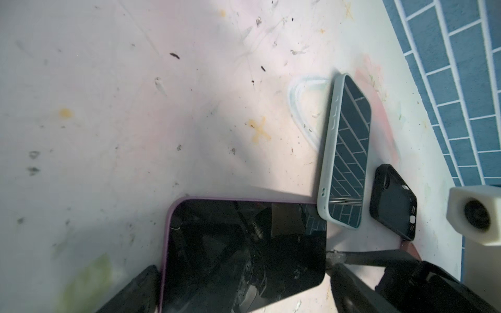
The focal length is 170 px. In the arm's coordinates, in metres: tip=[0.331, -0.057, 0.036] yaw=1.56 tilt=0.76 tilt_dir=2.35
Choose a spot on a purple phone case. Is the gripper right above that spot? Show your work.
Purple phone case: pixel (166, 241)
Going straight down, the gripper lands at: (221, 256)
Gap right in the picture ≈ -0.033 m
Gap up in the picture ≈ 0.014 m
Picture right, in the arm's axes = (cos(yaw), sin(yaw)) = (cos(1.56), sin(1.56)) = (0.011, 1.000)
Picture up, in the arm's axes = (-sin(yaw), cos(yaw)) = (-1.000, 0.011)
Move = gap right × picture right + gap up × picture up = -0.033 × (0.011, 1.000) + 0.014 × (-1.000, 0.011) = (-0.014, -0.033) m
New position = tip + move = (0.331, -0.057) + (-0.014, -0.033) = (0.317, -0.090) m
Length of the move = √((-0.014)² + (-0.033)²) = 0.036 m
Lined up (within 0.02 m)? 0.036 ≥ 0.02, so no
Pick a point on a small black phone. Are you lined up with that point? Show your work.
Small black phone: pixel (392, 200)
Going straight down, the gripper lands at: (221, 256)
Gap right in the picture ≈ 0.286 m
Gap up in the picture ≈ 0.016 m
Picture right, in the arm's axes = (cos(yaw), sin(yaw)) = (cos(1.56), sin(1.56)) = (0.011, 1.000)
Picture up, in the arm's axes = (-sin(yaw), cos(yaw)) = (-1.000, 0.011)
Move = gap right × picture right + gap up × picture up = 0.286 × (0.011, 1.000) + 0.016 × (-1.000, 0.011) = (-0.013, 0.286) m
New position = tip + move = (0.331, -0.057) + (-0.013, 0.286) = (0.318, 0.229) m
Length of the move = √((-0.013)² + 0.286²) = 0.286 m
Lined up (within 0.02 m)? 0.286 ≥ 0.02, so no
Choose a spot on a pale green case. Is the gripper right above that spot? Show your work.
Pale green case: pixel (346, 162)
Going straight down, the gripper lands at: (221, 256)
Gap right in the picture ≈ 0.140 m
Gap up in the picture ≈ 0.063 m
Picture right, in the arm's axes = (cos(yaw), sin(yaw)) = (cos(1.56), sin(1.56)) = (0.011, 1.000)
Picture up, in the arm's axes = (-sin(yaw), cos(yaw)) = (-1.000, 0.011)
Move = gap right × picture right + gap up × picture up = 0.140 × (0.011, 1.000) + 0.063 × (-1.000, 0.011) = (-0.061, 0.141) m
New position = tip + move = (0.331, -0.057) + (-0.061, 0.141) = (0.270, 0.084) m
Length of the move = √((-0.061)² + 0.141²) = 0.154 m
Lined up (within 0.02 m)? 0.154 ≥ 0.02, so no
